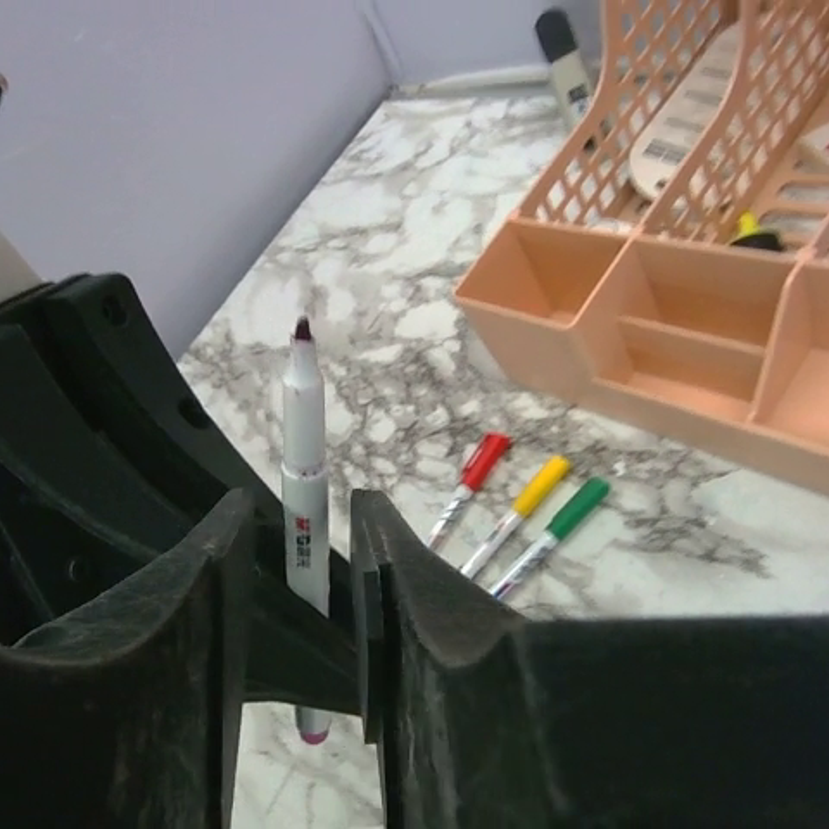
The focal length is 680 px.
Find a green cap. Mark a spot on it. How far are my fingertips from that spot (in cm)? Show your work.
Where the fingertips would meet: at (303, 501), depth ~ 14.9 cm
Green cap: at (594, 491), depth ~ 37.2 cm
Ahead = object depth - fingertip depth = 37.2 - 14.9 = 22.3 cm
Right of the fingertips ~ 15.0 cm
Down from the fingertips ~ 2.2 cm
Total distance = sqrt(ahead**2 + right**2 + down**2) = sqrt(22.3**2 + 15.0**2 + 2.2**2) = 27.0 cm
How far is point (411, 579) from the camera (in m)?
0.09
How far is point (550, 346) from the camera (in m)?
0.37
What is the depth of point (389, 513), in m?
0.12
